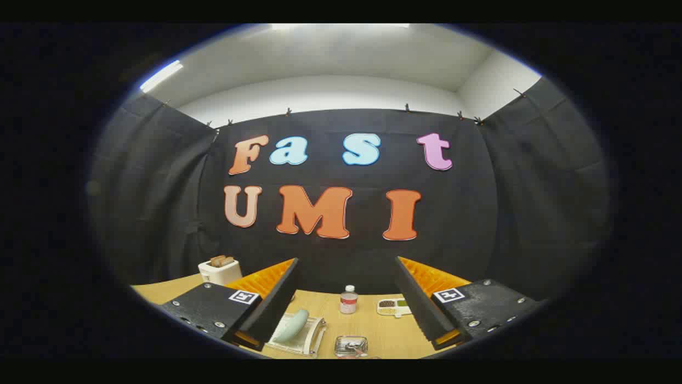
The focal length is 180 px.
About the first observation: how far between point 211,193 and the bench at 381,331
1237 millimeters.
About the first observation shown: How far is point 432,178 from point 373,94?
926 millimeters.
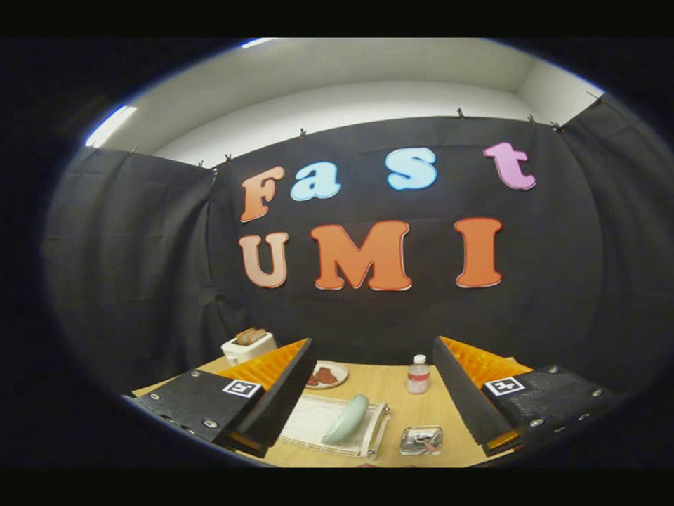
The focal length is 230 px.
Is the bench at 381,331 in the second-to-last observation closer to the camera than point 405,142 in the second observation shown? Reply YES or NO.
YES.
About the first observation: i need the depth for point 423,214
762 millimeters.
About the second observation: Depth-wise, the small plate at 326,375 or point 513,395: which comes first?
Point 513,395.
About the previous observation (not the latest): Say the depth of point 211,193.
937 millimeters.
